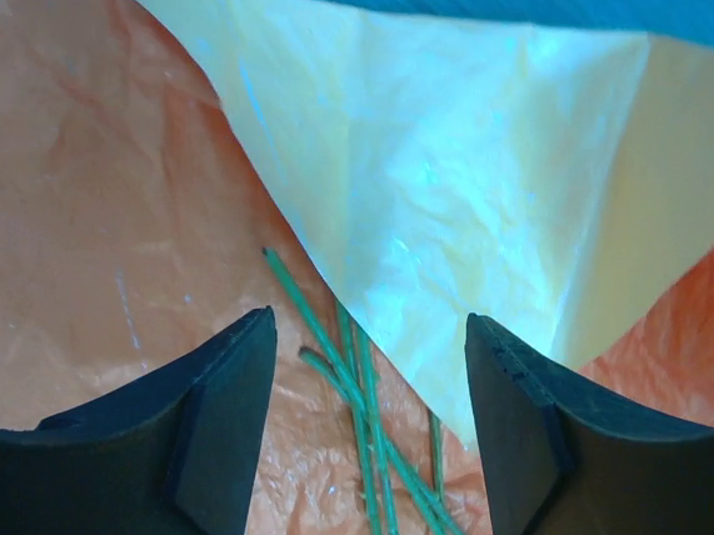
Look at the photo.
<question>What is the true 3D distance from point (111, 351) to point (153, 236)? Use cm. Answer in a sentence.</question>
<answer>That's roughly 4.2 cm.</answer>
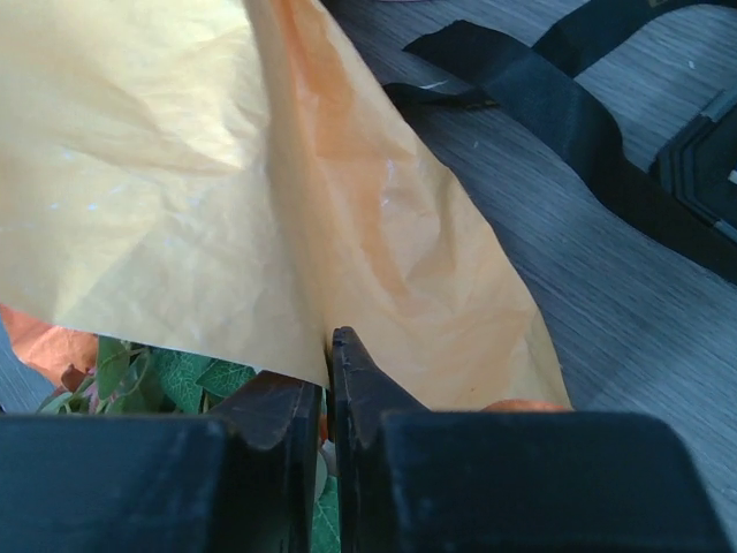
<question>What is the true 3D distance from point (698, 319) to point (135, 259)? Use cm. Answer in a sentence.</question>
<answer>That's roughly 20.9 cm.</answer>
